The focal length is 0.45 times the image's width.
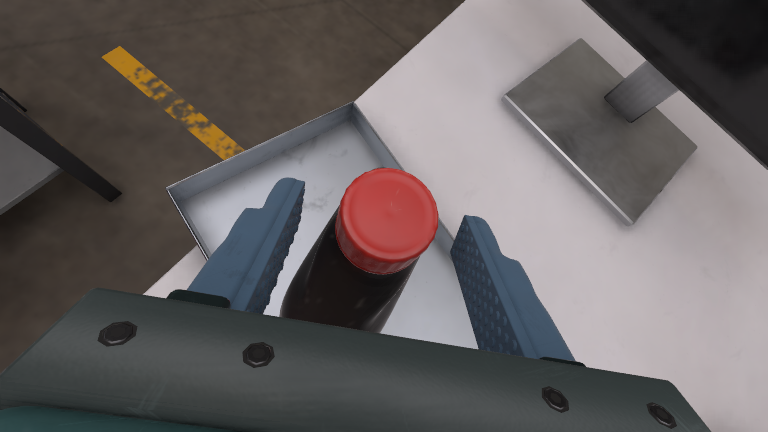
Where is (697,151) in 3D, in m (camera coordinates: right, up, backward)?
(0.436, 0.090, -0.500)

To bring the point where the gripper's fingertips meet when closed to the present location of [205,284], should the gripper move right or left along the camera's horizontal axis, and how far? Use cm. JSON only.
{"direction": "left", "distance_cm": 4.0}

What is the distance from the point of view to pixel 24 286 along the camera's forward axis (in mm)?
941

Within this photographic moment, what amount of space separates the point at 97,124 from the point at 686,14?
1413 millimetres

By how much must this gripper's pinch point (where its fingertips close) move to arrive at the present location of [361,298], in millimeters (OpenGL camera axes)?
(-9, -37, -12)

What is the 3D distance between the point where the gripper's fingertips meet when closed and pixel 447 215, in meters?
0.254

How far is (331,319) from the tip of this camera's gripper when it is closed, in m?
0.057

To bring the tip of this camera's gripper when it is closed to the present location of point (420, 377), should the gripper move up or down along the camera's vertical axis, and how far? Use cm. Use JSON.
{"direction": "down", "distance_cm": 2.6}

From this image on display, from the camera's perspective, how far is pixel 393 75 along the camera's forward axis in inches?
17.57

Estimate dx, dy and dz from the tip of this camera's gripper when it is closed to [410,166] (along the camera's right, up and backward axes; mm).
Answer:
(31, 57, -255)

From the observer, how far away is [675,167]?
466 millimetres

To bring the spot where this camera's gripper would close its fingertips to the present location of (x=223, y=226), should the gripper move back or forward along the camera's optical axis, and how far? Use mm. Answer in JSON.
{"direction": "forward", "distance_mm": 192}

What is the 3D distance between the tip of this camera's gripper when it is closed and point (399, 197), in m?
0.018

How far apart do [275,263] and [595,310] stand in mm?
398

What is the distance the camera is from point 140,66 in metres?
1.208

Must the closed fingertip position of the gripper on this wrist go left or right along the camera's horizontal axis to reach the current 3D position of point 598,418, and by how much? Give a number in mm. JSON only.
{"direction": "right", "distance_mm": 37}

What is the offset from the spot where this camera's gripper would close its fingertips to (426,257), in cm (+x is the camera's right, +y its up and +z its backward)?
(4.5, -4.2, -22.0)

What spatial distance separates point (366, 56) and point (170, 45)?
0.693m

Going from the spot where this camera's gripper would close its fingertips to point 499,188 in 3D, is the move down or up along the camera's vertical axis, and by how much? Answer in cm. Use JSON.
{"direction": "up", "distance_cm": 3.3}

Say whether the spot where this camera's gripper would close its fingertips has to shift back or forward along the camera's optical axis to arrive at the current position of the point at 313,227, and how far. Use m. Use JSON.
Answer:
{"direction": "forward", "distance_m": 0.208}
